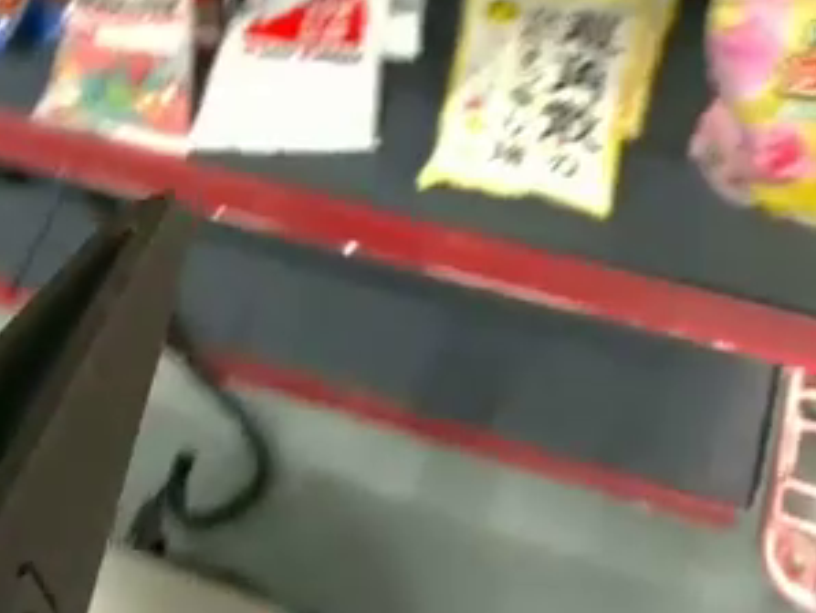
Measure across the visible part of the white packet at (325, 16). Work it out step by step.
Real size ≈ 11.3 cm
Endpoints: (229, 3), (381, 24)
Size in pixels = √((381 − 229)² + (24 − 3)²) = 153 px
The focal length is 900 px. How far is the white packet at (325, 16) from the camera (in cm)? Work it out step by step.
Depth = focal length × real size / size in pixels = 900 × 11.3 / 153 = 66.5 cm
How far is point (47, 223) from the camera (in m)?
1.06
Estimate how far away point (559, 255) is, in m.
0.60
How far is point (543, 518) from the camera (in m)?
0.99
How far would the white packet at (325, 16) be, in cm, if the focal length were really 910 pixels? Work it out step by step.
Depth = focal length × real size / size in pixels = 910 × 11.3 / 153 = 67.2 cm
